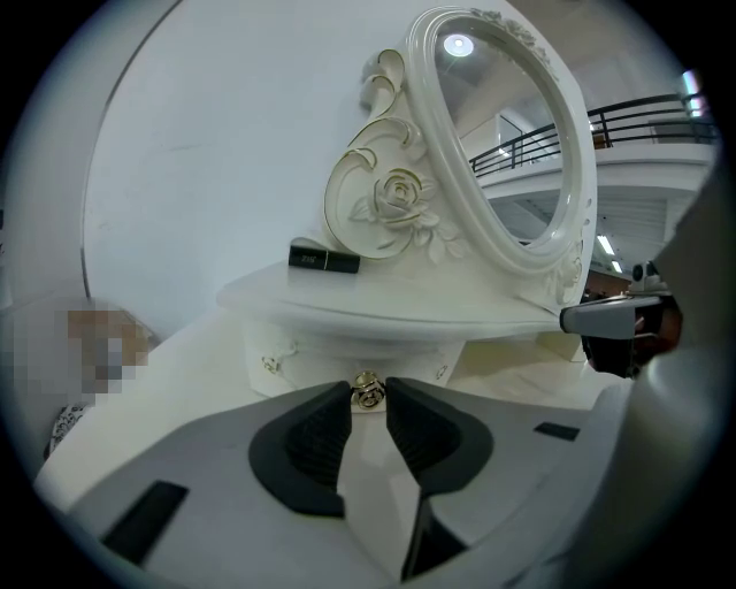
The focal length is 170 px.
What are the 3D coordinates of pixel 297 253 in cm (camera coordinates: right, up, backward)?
(-6.6, 3.7, -15.6)

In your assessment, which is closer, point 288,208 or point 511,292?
point 288,208

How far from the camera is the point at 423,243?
21.3 cm

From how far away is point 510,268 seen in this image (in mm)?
238

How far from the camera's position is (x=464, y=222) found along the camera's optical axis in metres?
0.208

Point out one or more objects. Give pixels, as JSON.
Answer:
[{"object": "small gold knob", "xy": [368, 391]}]

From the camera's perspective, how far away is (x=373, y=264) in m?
0.207

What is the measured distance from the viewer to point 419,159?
0.588 ft

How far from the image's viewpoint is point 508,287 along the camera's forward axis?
259 mm

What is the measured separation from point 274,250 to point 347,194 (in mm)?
119

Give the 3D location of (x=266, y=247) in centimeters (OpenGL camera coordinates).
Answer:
(-13.5, 5.9, -21.0)

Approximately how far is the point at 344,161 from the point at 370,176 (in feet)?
0.112

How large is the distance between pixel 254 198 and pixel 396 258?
8.03 inches

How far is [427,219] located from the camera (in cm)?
20.4

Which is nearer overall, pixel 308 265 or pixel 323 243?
pixel 308 265

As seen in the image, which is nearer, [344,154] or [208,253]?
[344,154]

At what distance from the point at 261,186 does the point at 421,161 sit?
0.680ft

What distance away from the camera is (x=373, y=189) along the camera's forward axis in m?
0.178
